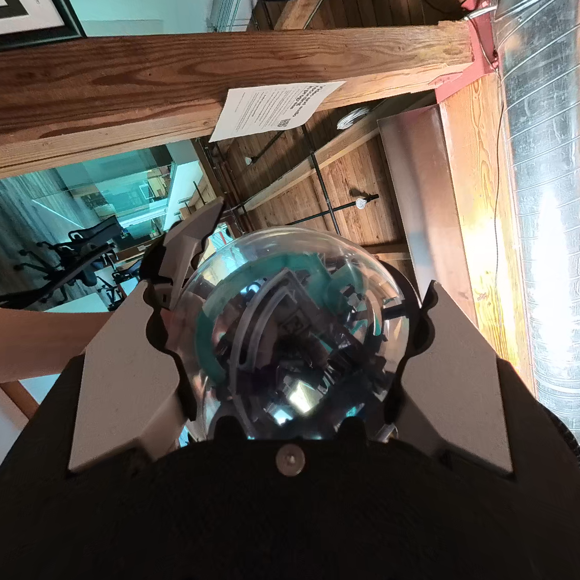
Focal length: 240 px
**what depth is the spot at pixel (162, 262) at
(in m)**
0.186 metres

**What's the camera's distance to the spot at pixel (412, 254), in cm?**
143.4 centimetres

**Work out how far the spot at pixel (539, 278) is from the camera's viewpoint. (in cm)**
124.8 centimetres

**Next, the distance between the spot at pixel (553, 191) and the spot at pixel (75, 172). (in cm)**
627.5 centimetres

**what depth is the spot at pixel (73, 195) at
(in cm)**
475.1 centimetres

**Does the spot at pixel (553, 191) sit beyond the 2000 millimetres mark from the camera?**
no

